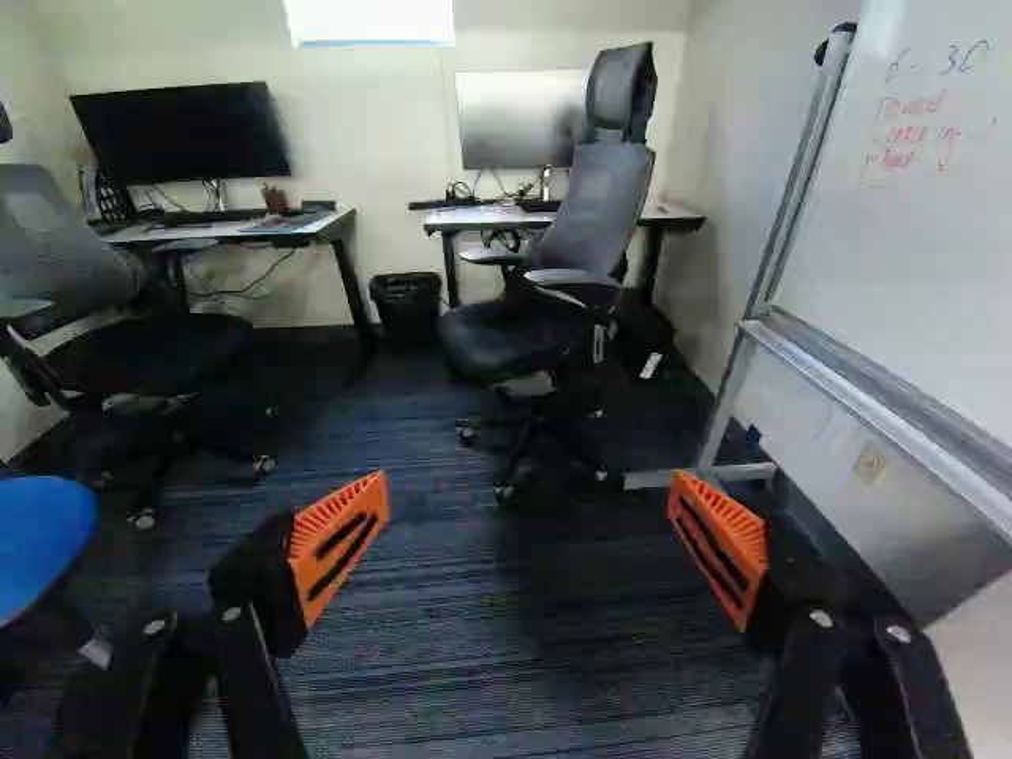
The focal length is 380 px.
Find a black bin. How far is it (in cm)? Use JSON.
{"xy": [405, 299], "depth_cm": 205.1}
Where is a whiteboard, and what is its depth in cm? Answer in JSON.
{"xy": [897, 269], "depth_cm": 60.7}
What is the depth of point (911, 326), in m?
0.59
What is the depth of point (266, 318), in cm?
230.2
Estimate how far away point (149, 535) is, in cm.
119.5
